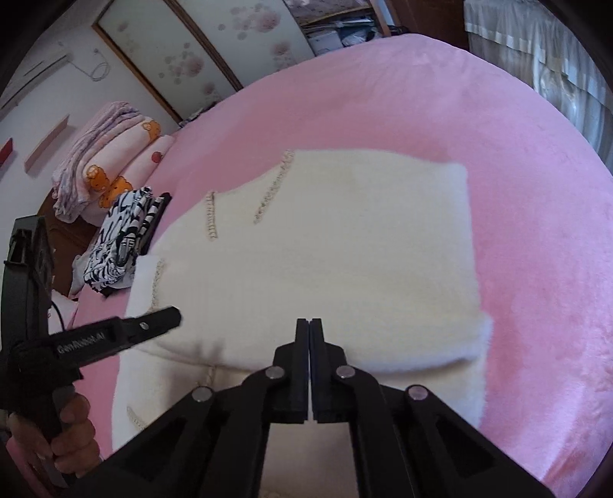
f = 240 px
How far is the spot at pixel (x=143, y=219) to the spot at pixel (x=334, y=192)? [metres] 0.484
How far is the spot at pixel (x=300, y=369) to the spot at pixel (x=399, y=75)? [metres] 0.626
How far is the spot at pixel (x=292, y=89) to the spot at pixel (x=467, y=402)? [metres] 0.871
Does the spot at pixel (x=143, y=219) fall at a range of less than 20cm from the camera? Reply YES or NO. NO
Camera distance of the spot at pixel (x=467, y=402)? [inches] 4.8
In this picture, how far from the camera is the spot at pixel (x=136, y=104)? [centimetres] 135.0
